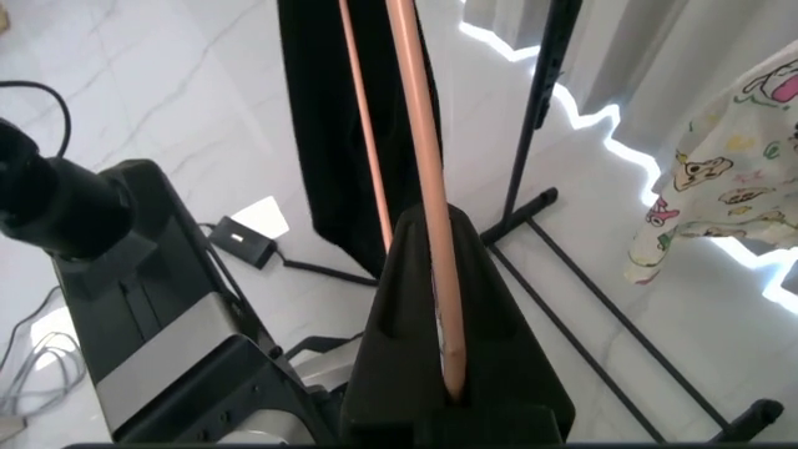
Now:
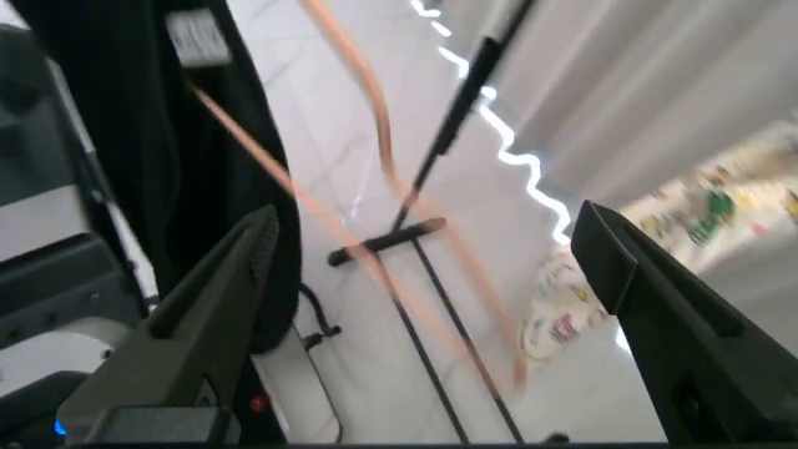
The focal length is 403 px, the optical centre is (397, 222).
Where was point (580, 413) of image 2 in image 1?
[787, 370]
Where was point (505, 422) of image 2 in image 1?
[693, 399]
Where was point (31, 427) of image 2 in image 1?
out of view
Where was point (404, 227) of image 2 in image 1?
[516, 210]
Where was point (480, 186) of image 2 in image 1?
[586, 141]
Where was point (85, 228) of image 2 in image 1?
[233, 330]
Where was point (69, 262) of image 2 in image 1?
[229, 363]
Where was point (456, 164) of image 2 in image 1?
[552, 126]
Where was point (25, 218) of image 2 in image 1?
[187, 333]
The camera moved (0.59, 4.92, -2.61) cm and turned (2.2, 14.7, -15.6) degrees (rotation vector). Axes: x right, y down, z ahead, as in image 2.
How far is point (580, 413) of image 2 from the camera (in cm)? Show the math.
Same point in image 1: (787, 370)
Lens distortion: too large to triangulate
Estimated depth ~ 117.1 cm
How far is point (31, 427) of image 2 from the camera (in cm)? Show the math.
Same point in image 1: out of view, so can't triangulate
Estimated depth ~ 28.8 cm
